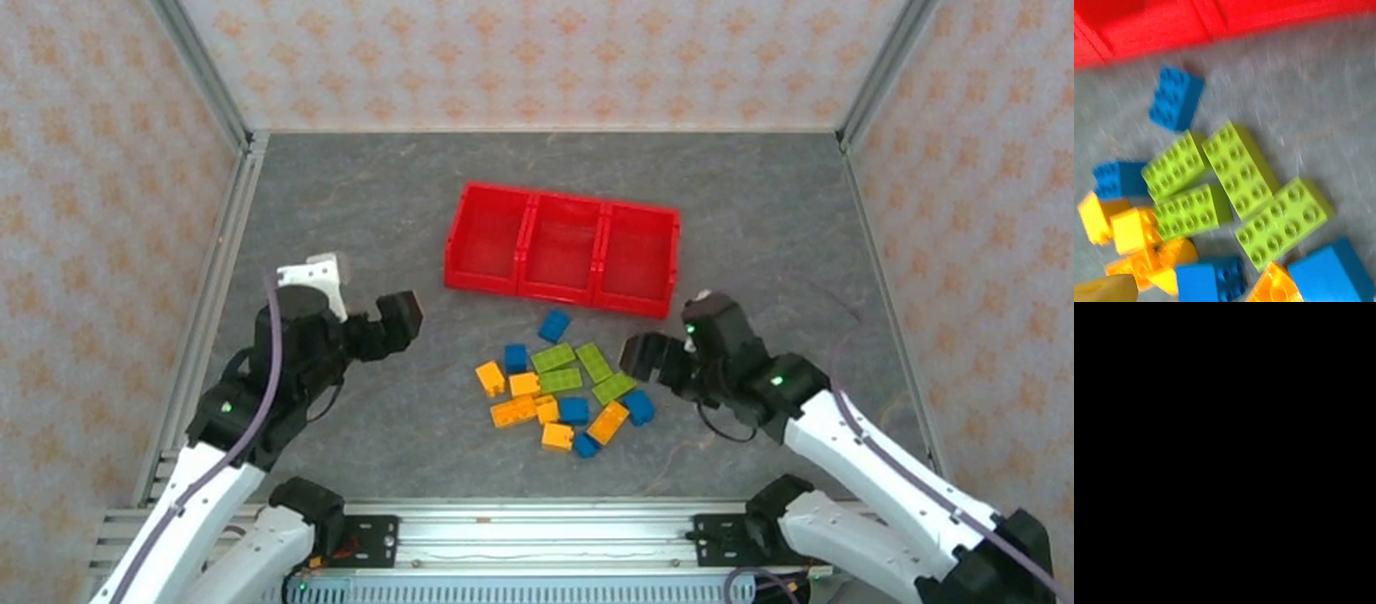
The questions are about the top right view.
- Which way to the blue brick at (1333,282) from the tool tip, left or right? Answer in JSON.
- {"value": "right"}
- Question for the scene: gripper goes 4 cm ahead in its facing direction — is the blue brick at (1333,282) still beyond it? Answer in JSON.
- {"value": true}
